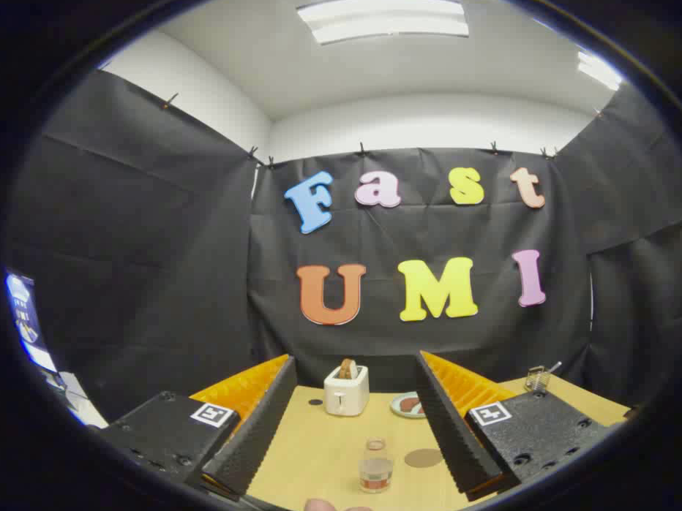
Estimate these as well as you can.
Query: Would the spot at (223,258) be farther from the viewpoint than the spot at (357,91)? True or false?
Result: false
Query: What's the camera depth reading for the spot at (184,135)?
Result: 0.80 m
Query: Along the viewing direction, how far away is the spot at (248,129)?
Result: 1.98 m
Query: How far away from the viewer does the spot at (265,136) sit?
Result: 2.23 m
